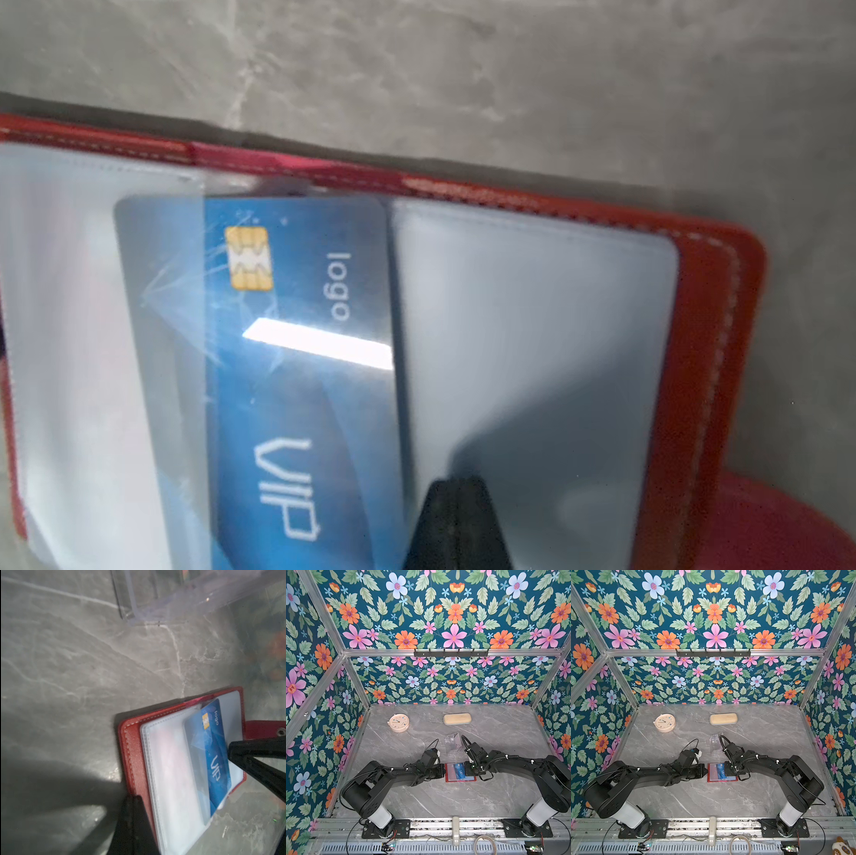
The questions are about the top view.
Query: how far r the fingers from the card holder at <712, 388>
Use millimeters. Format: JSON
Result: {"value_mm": 50}
